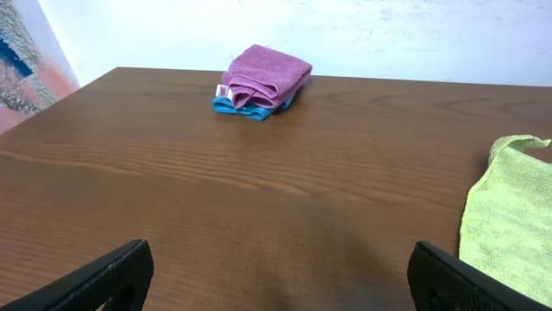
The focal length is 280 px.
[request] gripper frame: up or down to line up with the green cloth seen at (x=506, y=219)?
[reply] down
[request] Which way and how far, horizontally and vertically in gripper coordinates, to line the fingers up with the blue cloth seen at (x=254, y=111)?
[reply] left by 4.0 cm, down by 6.6 cm
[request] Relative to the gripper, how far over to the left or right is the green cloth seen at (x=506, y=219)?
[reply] right by 23.9 cm
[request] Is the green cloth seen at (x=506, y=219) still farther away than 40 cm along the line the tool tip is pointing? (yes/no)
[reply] no
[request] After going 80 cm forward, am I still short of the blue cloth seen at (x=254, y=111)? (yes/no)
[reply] no
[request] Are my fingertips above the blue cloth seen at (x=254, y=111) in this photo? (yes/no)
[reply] no
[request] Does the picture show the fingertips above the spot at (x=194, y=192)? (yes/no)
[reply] no
